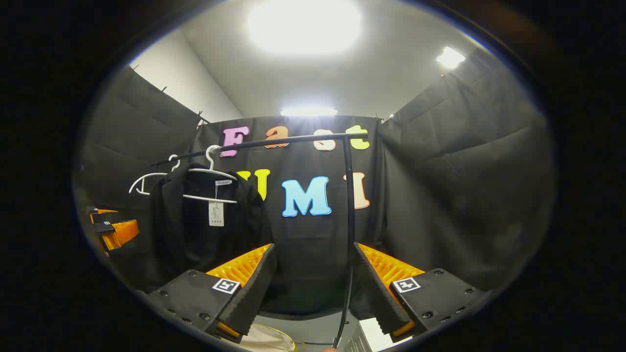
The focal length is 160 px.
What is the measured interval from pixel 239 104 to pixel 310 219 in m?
2.801

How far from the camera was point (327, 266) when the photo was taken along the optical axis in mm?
902

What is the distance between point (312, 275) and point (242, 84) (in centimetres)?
295.4

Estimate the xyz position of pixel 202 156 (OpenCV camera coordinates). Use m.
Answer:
(-0.963, -0.226, 1.079)

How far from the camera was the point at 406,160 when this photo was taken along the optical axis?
88.3cm

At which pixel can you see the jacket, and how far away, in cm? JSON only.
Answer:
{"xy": [200, 219], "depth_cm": 37.5}

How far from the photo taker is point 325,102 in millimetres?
2551

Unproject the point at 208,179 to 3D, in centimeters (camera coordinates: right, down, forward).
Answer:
(-33.2, -0.3, 40.8)

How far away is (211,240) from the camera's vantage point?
38.6cm

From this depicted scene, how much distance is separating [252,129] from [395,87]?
235.6cm

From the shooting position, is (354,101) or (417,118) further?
(354,101)

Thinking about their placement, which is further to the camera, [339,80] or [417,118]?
[339,80]

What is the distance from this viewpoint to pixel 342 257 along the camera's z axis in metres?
0.923

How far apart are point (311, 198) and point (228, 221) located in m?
0.685

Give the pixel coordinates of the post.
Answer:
(351, 220)

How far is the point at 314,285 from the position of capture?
2.798ft

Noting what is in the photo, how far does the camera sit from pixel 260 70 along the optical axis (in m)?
1.669

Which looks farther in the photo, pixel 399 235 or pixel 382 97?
pixel 382 97

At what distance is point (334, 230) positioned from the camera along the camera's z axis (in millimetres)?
987
